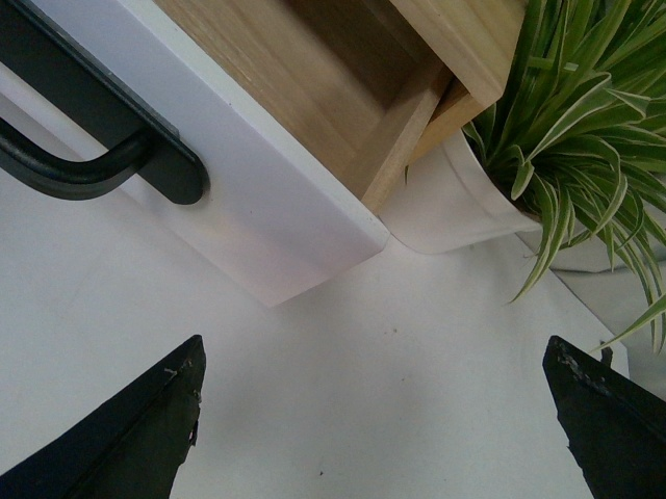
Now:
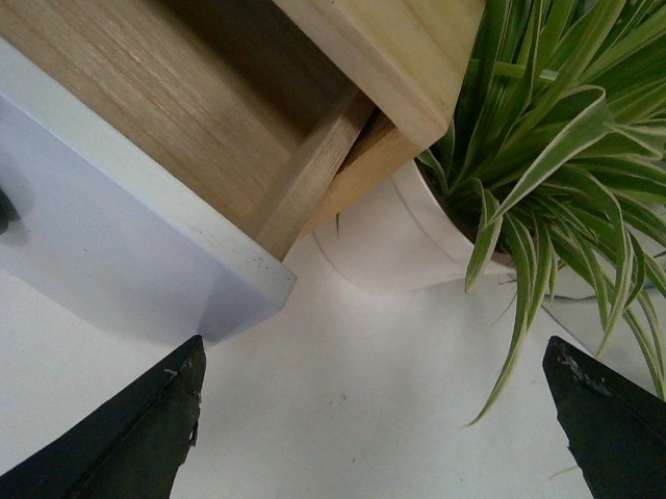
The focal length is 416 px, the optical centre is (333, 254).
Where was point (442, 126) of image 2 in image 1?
[499, 92]
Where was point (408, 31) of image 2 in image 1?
[478, 32]
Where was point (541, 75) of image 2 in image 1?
[565, 67]
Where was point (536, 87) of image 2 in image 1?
[561, 77]
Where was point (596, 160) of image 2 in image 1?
[608, 131]
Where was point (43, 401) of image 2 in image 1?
[187, 301]
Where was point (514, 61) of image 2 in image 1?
[544, 56]
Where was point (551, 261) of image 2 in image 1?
[570, 212]
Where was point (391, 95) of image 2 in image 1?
[469, 72]
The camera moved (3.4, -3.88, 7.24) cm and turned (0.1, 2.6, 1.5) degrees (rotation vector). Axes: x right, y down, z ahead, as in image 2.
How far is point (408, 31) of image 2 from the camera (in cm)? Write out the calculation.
In image 1: (478, 32)
Lens distortion: small
Corrected for the turn = (478, 32) rotated by (-0.1, -2.6, -1.5) degrees = (451, 33)
Disparity in x = 451 − 408 = 43 px
Pixels from centre = 451 − 333 = 118 px
Depth = (focal length × move right − pixels from centre × move ahead) / disparity = (416 × 3.4 − 118 × 7.24) / 43 = (1414.4 − 854.32) / 43 = 560.08 / 43 = 13.0 cm
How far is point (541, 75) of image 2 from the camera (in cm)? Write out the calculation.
In image 1: (565, 67)
Lens distortion: small
Corrected for the turn = (565, 67) rotated by (-0.1, -2.6, -1.5) degrees = (536, 67)
Disparity in y = 67 − 75 = -8 px, too small to triangulate
Depth ≈ 24.5 cm
